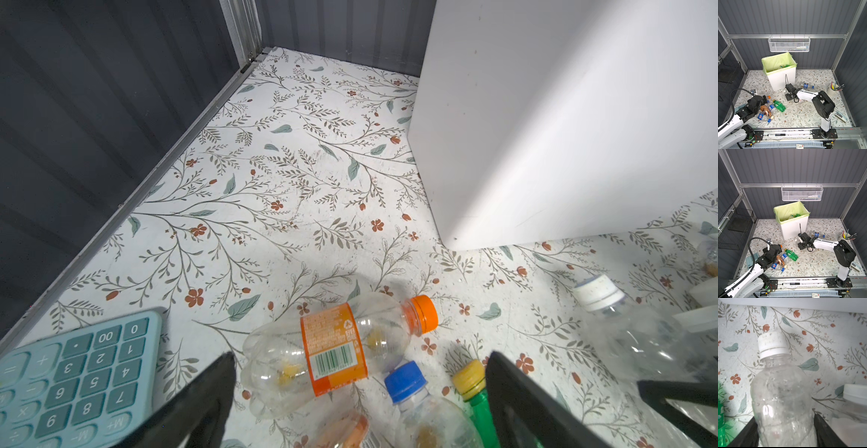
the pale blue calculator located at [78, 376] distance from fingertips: 25.5 centimeters.
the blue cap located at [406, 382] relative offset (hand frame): 3.8 centimeters to the right, 10.0 centimeters down, 6.0 centimeters forward.
